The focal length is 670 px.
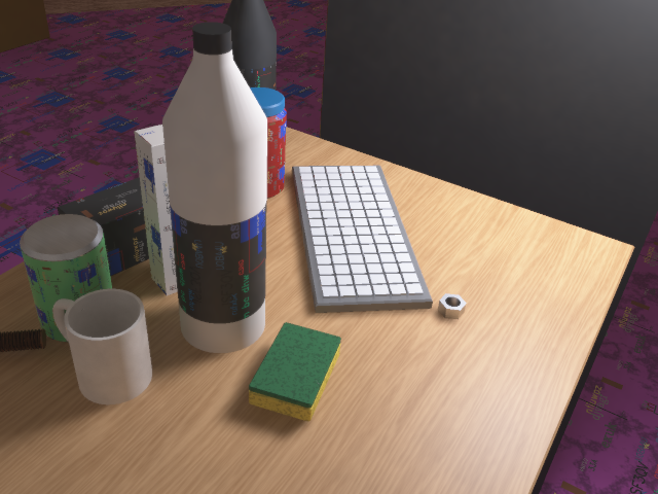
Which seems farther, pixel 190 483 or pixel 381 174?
pixel 381 174

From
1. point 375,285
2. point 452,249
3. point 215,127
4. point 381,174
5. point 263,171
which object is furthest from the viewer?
point 381,174

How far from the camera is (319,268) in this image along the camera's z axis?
765mm

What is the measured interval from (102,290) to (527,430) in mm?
411

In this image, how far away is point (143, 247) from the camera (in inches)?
30.29

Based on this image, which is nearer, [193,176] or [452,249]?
[193,176]

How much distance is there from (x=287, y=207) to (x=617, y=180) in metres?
0.53

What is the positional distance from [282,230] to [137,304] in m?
0.28

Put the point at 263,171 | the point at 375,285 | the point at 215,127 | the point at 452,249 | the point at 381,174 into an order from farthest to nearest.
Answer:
the point at 381,174 → the point at 452,249 → the point at 375,285 → the point at 263,171 → the point at 215,127

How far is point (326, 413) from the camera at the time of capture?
61.8cm

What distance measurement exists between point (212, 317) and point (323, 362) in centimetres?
11.5

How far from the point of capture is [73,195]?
2331mm

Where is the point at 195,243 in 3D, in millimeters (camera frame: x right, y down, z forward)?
(-118, -3, 593)

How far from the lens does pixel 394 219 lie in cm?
85.5

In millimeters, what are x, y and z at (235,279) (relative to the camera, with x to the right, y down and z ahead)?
(-86, 30, 620)

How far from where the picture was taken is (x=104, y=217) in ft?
2.38

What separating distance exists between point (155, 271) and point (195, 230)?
0.17 m

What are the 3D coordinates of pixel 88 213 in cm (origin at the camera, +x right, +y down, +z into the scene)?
(-26.1, -3.6, 72.9)

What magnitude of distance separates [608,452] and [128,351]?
1.36m

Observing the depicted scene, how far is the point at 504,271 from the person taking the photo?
0.81 metres

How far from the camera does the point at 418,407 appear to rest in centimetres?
63.1

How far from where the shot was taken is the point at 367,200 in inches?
35.01
